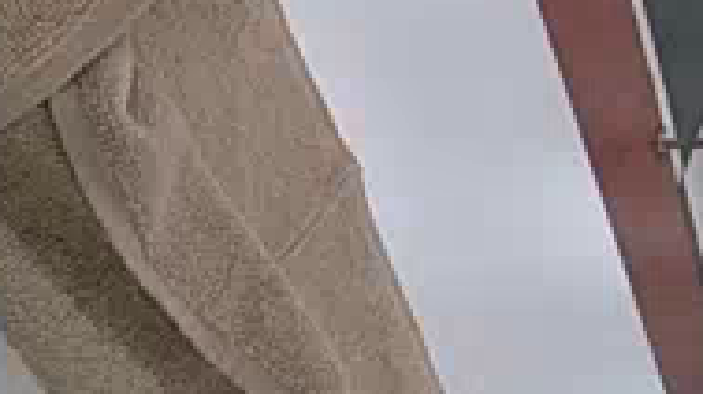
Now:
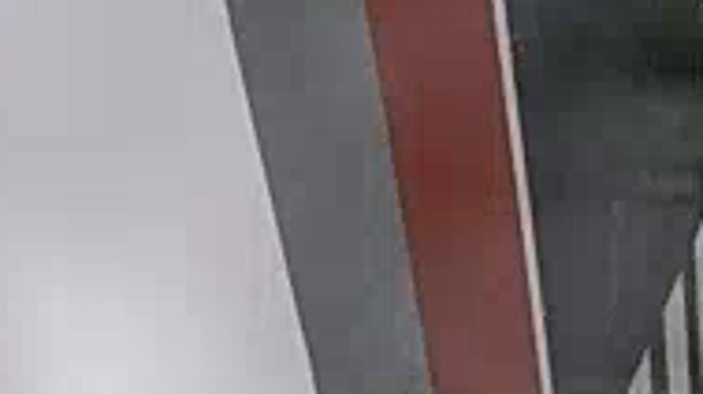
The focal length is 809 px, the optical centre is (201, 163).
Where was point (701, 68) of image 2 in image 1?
out of view
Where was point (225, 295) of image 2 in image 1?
out of view
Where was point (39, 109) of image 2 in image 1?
out of view
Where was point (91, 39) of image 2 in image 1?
out of view
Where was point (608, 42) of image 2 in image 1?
out of view
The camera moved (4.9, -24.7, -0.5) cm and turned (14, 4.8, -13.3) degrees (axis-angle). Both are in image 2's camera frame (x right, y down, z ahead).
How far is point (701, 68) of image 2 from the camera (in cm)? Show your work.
Same point in image 1: out of view, so can't triangulate
Depth ≈ 561.8 cm
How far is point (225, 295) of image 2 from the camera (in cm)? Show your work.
Same point in image 1: out of view, so can't triangulate
Depth ≈ 38.7 cm
